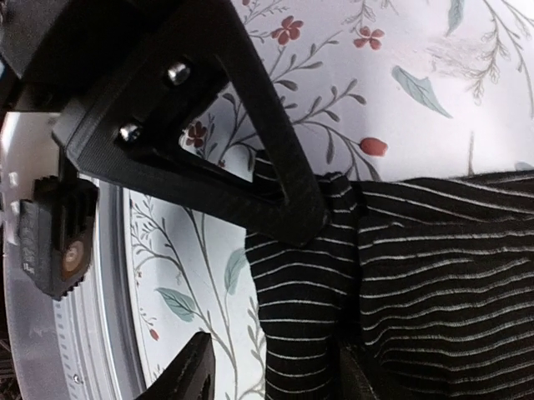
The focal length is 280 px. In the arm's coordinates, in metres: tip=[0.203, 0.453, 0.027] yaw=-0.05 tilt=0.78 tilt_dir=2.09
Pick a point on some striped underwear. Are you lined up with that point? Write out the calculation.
Striped underwear: pixel (432, 254)
Where the gripper would land, going straight down: (272, 342)
Gap right in the image ~ 0.056 m
Gap up in the image ~ 0.030 m
Image right, in the arm's axes = (cos(yaw), sin(yaw)) = (cos(-0.05), sin(-0.05)) = (0.999, -0.050)
Image up, in the arm's axes = (-sin(yaw), cos(yaw)) = (0.050, 0.999)
Move = gap right * image right + gap up * image up = 0.056 * (0.999, -0.050) + 0.030 * (0.050, 0.999) = (0.057, 0.027) m
Target = tip + move = (0.203, 0.453) + (0.057, 0.027) = (0.260, 0.480) m
Distance to move = sqrt(0.057**2 + 0.027**2) = 0.063 m
Lined up (within 0.02 m)? 0.063 >= 0.02, so no
